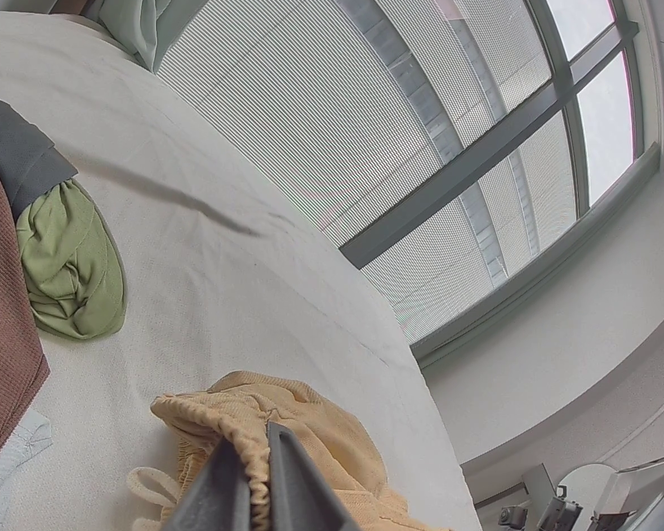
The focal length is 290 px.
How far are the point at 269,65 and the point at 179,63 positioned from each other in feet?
1.086

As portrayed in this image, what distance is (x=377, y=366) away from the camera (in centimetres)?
77.7

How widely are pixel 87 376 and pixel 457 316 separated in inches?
86.13

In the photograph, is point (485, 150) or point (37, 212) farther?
point (485, 150)

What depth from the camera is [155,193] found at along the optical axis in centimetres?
36.3

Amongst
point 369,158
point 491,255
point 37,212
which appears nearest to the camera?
point 37,212

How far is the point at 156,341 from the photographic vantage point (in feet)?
0.755

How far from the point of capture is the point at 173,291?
0.947 ft

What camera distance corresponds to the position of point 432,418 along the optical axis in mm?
1014

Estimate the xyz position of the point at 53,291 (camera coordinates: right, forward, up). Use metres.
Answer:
(-0.193, 0.144, -0.017)

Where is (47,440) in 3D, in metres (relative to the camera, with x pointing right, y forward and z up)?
(-0.162, 0.101, -0.107)

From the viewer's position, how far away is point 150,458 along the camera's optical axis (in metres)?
0.158

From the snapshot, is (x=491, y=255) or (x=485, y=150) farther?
(x=491, y=255)

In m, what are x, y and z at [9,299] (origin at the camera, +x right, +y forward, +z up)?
(-0.202, 0.112, -0.021)

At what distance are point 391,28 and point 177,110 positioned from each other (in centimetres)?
92.5

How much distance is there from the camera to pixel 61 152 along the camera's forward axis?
0.224m

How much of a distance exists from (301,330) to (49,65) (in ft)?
2.142

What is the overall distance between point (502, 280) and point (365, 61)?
1712 millimetres

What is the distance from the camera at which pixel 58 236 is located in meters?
0.157

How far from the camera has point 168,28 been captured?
69.2 centimetres

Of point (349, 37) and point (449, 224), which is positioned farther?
point (449, 224)

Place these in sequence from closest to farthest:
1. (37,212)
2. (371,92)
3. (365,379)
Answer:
1. (37,212)
2. (365,379)
3. (371,92)

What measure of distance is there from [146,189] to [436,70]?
136.1cm
